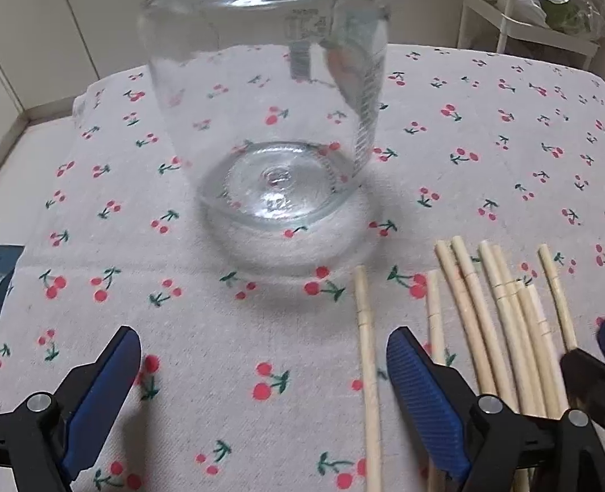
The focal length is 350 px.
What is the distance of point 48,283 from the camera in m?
0.134

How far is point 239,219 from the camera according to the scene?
14.3cm

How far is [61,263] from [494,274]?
0.645 ft

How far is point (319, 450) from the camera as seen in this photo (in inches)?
3.94

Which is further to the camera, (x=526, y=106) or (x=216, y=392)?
(x=526, y=106)

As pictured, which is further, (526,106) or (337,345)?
(526,106)

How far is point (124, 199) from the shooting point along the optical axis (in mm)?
162

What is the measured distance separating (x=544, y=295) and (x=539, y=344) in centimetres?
2.4

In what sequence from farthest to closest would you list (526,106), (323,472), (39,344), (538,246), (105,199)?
1. (526,106)
2. (105,199)
3. (538,246)
4. (39,344)
5. (323,472)

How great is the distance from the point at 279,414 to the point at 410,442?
4.6 cm

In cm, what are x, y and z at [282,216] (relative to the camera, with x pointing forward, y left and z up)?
(14.1, 0.8, 1.2)

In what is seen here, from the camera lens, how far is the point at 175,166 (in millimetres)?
173

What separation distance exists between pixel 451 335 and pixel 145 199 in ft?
0.495

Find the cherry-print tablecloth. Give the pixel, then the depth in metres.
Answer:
(519, 163), 0.167 metres

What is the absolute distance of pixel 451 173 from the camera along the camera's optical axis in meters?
0.163

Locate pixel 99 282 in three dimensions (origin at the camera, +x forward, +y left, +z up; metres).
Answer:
(0.135, 0.089, -0.017)

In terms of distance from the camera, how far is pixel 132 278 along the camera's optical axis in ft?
0.447

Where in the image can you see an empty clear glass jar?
(269, 95)

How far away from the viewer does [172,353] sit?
4.66 inches
